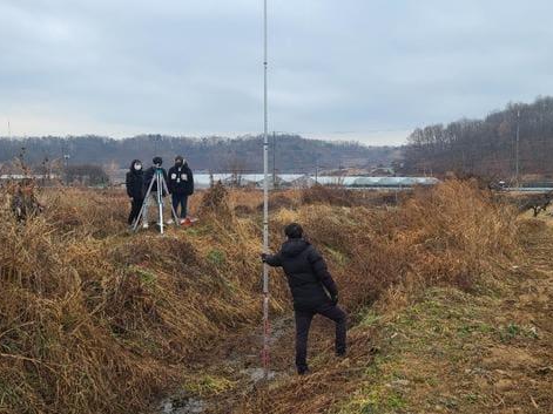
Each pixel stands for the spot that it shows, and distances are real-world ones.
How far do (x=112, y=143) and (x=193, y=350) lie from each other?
61.3 m

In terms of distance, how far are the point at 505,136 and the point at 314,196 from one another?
59375mm

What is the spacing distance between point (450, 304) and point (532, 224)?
14.6 m

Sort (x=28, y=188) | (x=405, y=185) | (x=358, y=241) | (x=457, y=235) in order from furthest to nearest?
(x=405, y=185)
(x=358, y=241)
(x=457, y=235)
(x=28, y=188)

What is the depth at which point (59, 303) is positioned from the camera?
6321 mm

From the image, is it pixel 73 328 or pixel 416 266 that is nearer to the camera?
pixel 73 328

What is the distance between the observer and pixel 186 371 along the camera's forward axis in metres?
7.55

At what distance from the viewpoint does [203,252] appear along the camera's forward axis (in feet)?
36.6

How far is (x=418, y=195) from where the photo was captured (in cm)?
1972

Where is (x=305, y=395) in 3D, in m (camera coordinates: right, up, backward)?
(0.30, -1.89, -5.65)

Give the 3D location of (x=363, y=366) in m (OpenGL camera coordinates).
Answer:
(0.93, -1.71, -6.01)

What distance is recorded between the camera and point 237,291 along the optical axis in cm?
1060

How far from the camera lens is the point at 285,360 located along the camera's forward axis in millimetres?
7636

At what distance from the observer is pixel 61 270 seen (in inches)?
268

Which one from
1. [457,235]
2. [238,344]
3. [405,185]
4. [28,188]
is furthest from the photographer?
[405,185]

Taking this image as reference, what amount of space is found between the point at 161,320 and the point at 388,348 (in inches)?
137

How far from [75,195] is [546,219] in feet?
64.8

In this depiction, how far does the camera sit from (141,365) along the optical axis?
695cm

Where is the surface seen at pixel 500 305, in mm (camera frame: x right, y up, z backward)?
(3549, -1562, -8791)

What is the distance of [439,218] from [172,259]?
678 centimetres

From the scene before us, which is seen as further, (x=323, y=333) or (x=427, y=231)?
(x=427, y=231)

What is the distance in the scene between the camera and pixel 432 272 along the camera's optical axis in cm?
958

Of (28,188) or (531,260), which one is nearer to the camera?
(28,188)
